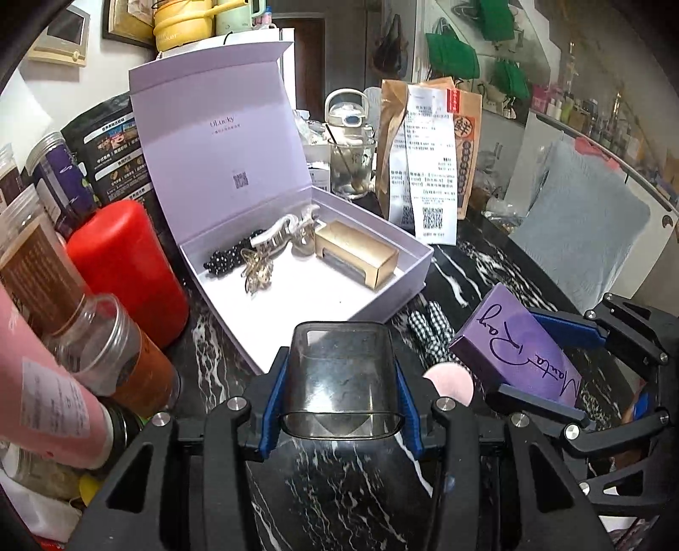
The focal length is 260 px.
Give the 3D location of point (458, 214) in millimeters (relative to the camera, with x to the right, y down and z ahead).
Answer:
(219, -132, 424)

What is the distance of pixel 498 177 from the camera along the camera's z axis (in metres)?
1.735

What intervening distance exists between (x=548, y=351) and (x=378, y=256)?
8.49 inches

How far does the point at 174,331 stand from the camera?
9.80 inches

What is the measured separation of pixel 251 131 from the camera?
29.9cm

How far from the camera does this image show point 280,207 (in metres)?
0.368

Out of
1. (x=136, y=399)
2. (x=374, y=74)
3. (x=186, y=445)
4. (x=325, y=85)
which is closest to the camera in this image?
(x=186, y=445)

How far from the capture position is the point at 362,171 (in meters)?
0.470

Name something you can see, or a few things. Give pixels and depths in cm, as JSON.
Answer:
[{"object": "gold box", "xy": [357, 254], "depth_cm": 29.9}, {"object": "smoky translucent case", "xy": [340, 373], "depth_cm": 9.1}, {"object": "black marble table", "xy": [467, 271], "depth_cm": 34.4}]

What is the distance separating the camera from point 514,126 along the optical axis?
145.8 centimetres

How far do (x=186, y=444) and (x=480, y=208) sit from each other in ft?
6.394

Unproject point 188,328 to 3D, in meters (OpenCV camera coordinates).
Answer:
(-0.178, 0.050, 0.271)

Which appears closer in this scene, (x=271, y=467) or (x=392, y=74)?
(x=271, y=467)

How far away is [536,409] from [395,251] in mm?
244

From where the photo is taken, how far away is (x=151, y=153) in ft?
0.739

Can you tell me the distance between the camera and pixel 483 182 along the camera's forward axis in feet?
5.353

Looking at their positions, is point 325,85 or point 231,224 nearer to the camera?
point 231,224

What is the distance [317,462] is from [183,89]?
0.444m
